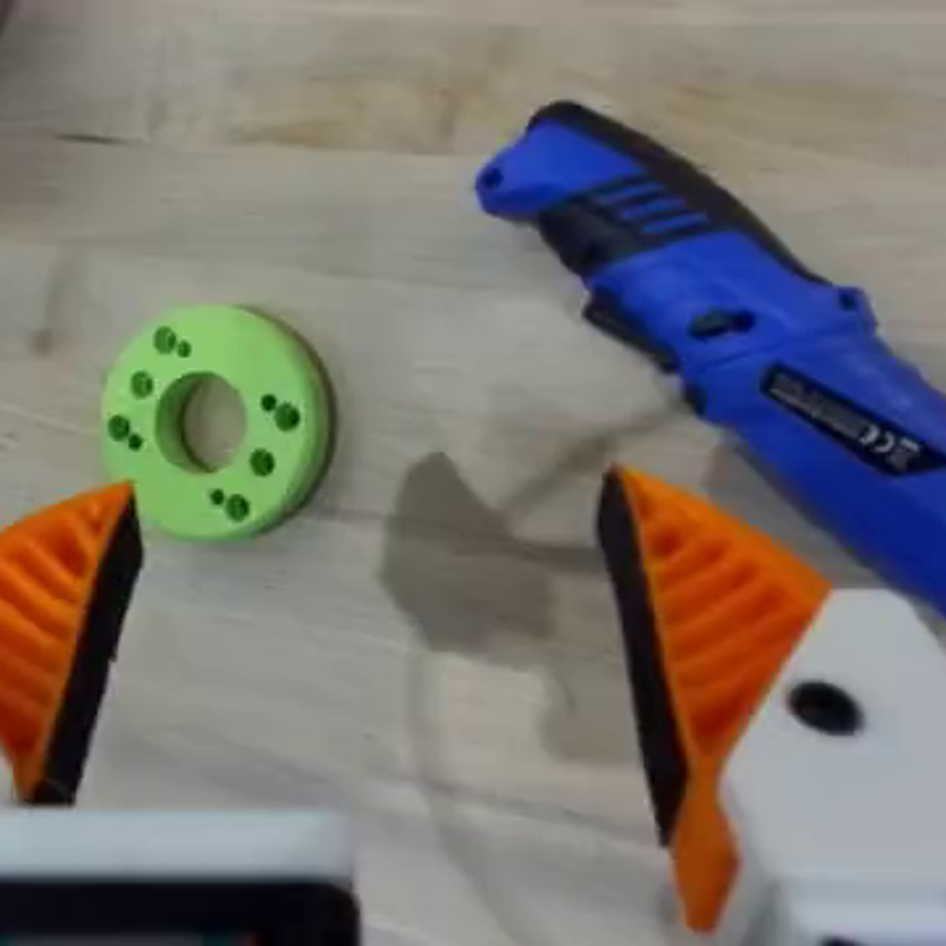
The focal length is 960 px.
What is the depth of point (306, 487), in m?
0.353
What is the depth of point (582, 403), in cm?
32.9
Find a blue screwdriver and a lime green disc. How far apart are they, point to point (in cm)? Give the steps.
Blue screwdriver: pixel (921, 490), depth ≈ 25.9 cm
Lime green disc: pixel (203, 342), depth ≈ 35.4 cm
Difference in the image plane ≈ 21.3 cm
Depth difference = 35.4 - 25.9 = 9.5 cm
Total distance = sqrt(difference in the image plane^2 + depth difference^2) = sqrt(21.3^2 + 9.5^2) = 23.3 cm
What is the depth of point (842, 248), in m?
0.302
